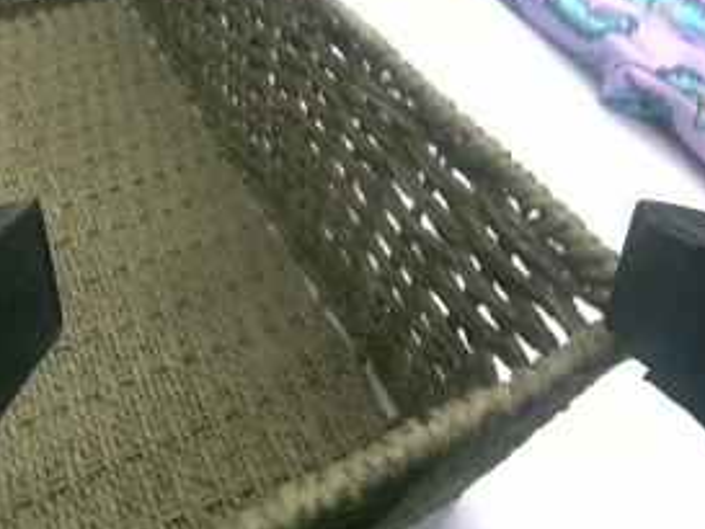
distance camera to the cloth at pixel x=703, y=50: 34.1 centimetres
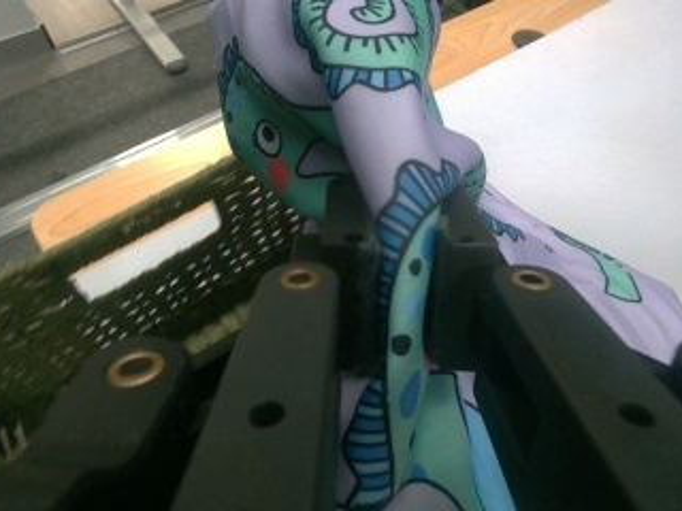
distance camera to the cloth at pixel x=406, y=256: 8.7 centimetres
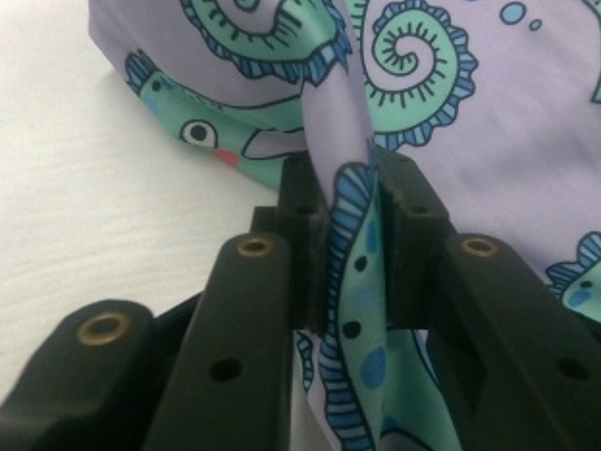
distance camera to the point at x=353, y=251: 8.1 centimetres
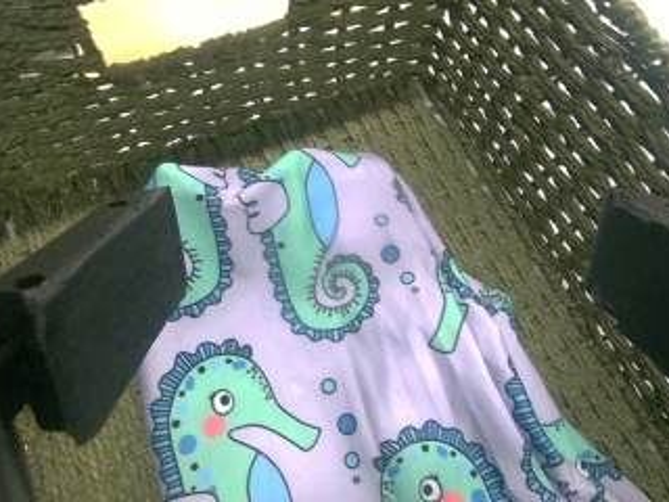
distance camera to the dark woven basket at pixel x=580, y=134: 18.3 centimetres
